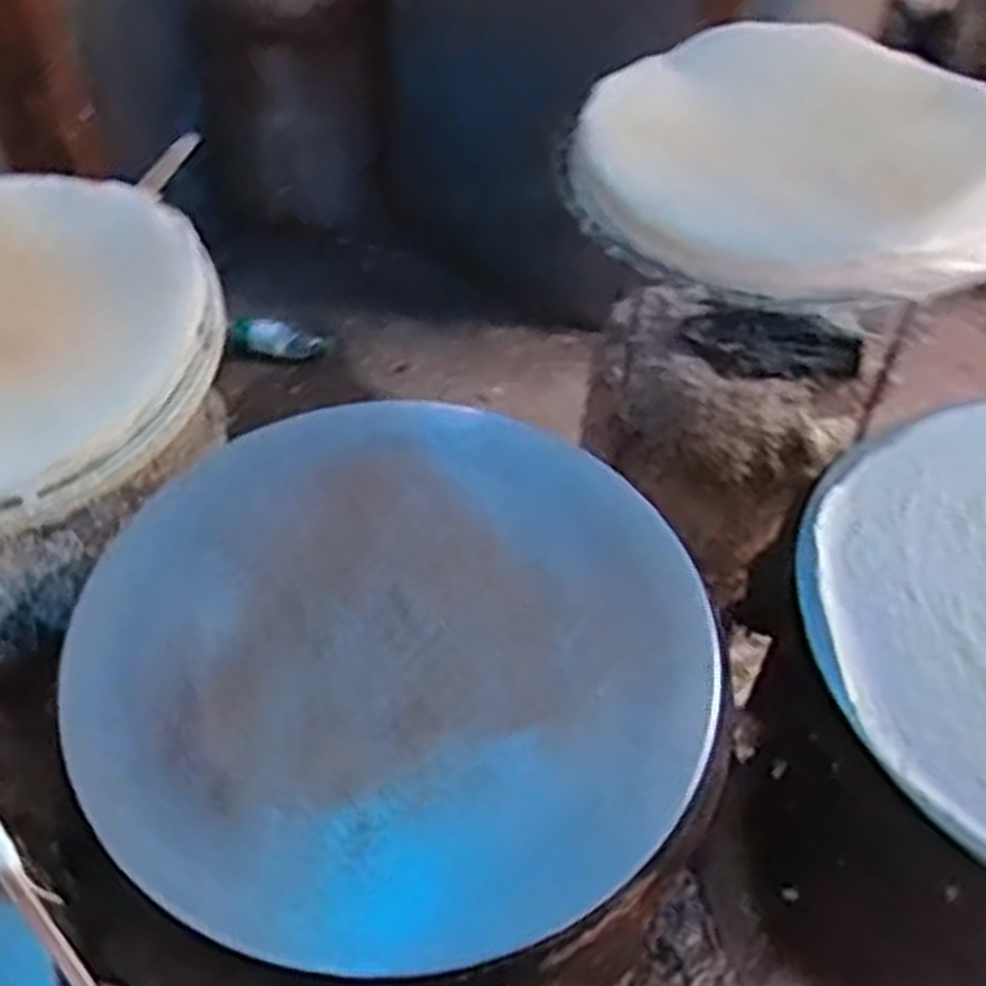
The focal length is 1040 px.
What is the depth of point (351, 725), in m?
0.60
